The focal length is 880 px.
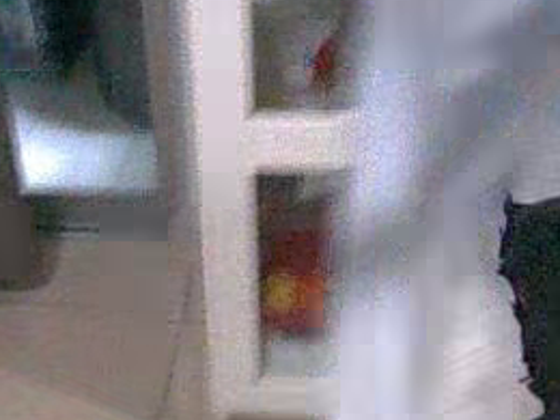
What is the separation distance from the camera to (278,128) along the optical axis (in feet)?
2.85

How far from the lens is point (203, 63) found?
32.97 inches

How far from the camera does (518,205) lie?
0.370ft

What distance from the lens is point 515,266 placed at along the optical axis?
0.10 metres

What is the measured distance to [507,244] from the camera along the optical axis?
106mm

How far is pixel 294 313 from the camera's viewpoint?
3.440 feet

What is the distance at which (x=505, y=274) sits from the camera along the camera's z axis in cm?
10.7
